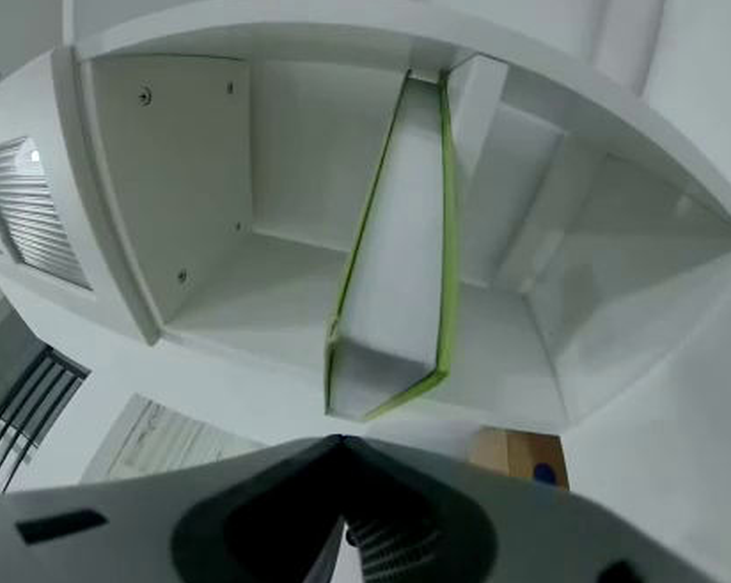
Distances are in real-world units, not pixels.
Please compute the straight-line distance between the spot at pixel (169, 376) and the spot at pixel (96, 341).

49.9 cm

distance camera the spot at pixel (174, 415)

210.7 cm

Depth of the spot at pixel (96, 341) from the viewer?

94.8 cm

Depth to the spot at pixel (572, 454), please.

24.0 cm

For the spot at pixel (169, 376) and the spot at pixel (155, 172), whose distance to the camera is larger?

The spot at pixel (169, 376)

